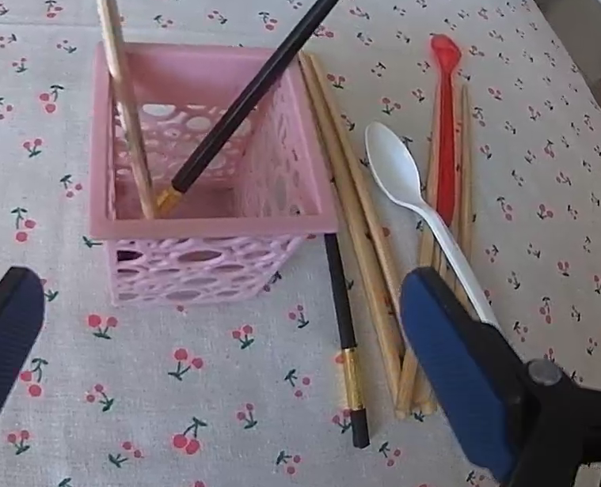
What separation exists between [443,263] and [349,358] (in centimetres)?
8.4

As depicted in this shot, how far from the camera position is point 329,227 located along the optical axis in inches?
6.05

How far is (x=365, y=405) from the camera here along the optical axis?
0.786 feet

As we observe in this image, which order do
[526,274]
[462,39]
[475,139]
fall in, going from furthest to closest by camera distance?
[462,39]
[475,139]
[526,274]

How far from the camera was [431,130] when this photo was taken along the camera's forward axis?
32.6 centimetres

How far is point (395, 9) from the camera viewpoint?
369 mm

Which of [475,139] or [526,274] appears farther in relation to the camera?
[475,139]

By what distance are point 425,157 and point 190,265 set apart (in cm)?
19.6

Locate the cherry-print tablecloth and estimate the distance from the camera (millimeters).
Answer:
(210, 470), 204 millimeters

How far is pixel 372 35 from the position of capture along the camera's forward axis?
34.6 cm

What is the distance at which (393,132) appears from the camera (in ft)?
1.03

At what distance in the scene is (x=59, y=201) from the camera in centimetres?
22.5

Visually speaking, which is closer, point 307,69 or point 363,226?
point 363,226

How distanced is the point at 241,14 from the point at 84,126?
142 mm

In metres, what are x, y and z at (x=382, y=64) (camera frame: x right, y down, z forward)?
(0.063, -0.128, 0.337)

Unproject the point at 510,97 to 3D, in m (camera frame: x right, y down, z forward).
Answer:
(0.182, -0.114, 0.375)

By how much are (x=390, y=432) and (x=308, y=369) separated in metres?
0.06

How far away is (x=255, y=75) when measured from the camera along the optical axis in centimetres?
18.0

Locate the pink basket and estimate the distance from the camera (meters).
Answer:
(214, 201), 0.251 meters
